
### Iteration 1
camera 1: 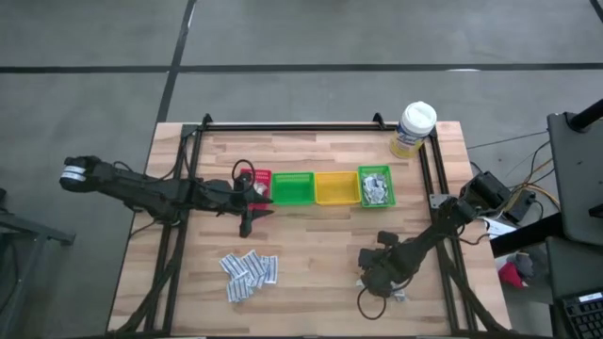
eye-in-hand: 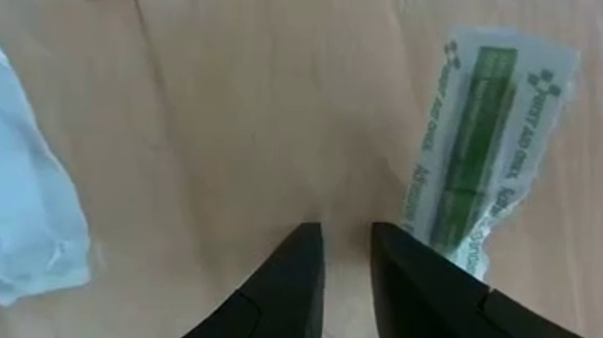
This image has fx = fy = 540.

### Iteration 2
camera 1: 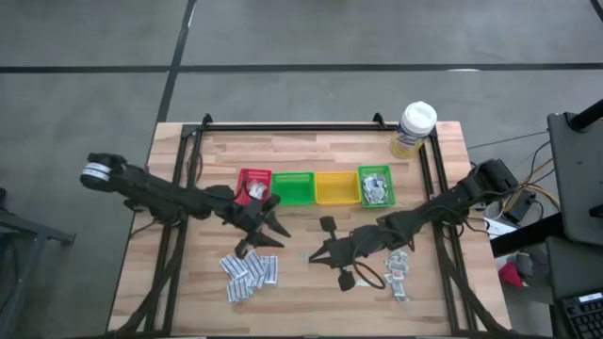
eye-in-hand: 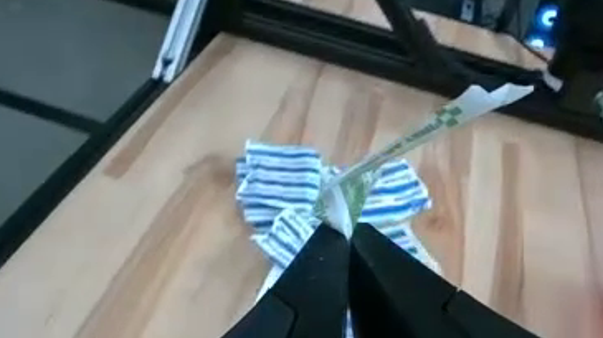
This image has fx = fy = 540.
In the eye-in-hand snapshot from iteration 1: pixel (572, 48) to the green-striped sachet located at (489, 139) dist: 1.0 inches
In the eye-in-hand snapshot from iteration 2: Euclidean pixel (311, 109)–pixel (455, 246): 7.1 inches
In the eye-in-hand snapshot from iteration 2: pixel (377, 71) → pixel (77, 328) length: 14.7 inches
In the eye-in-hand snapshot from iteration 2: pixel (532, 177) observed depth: 18.4 inches
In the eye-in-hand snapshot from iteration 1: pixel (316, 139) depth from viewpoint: 4.0 inches
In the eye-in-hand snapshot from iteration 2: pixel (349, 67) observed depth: 21.8 inches
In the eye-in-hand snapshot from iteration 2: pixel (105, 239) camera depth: 13.7 inches
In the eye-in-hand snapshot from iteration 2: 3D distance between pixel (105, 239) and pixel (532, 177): 13.9 inches
